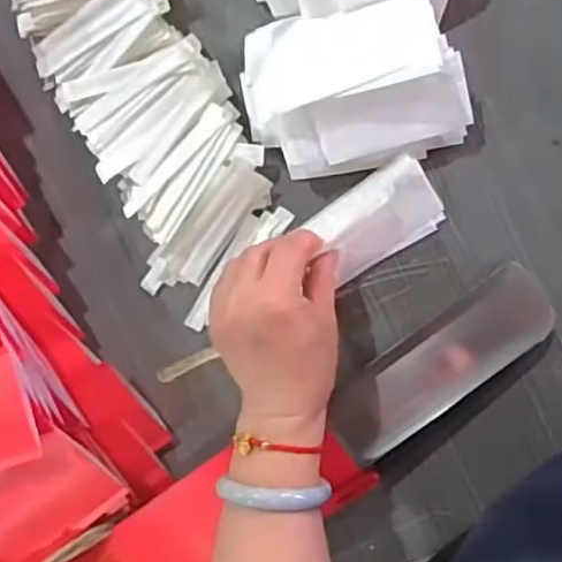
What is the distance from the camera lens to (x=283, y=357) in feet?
1.24

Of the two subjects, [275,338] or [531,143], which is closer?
[275,338]

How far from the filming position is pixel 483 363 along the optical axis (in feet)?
1.47

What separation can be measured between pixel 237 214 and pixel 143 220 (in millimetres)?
65

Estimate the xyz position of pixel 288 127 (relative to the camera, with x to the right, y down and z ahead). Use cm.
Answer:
(0.7, -9.5, 43.4)

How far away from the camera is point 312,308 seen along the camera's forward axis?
405mm

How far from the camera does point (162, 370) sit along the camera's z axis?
0.50m

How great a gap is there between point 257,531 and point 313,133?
24.3cm

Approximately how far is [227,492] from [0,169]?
266mm

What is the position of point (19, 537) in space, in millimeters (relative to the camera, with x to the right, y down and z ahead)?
(-187, 186, 502)

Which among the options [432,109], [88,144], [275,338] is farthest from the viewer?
[88,144]

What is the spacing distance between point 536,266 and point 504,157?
0.07 m

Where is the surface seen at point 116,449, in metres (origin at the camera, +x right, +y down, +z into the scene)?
(-0.116, 0.123, 0.498)

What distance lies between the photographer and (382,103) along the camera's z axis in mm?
420

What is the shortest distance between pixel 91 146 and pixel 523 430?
352 millimetres

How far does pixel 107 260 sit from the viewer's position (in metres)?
0.51

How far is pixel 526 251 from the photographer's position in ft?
1.44

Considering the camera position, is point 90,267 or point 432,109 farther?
point 90,267

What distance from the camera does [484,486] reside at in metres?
0.45

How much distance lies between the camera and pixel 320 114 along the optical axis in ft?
1.40

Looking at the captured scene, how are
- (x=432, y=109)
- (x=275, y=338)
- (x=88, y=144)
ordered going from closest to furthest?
(x=275, y=338) < (x=432, y=109) < (x=88, y=144)

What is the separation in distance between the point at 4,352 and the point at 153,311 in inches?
3.95

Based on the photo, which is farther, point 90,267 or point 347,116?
point 90,267
